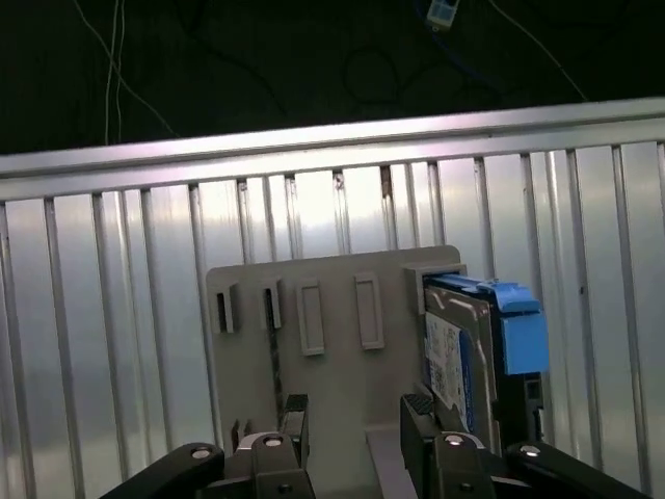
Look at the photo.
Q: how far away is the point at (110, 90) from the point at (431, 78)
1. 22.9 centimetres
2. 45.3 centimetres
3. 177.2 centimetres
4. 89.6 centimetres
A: 4.
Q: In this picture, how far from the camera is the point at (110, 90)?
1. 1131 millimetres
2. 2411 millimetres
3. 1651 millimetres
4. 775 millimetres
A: 1.
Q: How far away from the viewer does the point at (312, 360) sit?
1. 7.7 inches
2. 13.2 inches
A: 2.
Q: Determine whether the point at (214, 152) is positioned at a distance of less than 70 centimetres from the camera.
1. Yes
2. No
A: 1.
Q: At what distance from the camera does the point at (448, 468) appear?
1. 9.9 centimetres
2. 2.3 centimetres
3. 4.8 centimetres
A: 1.
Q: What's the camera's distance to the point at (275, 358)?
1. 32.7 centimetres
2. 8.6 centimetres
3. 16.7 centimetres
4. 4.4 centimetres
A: 1.
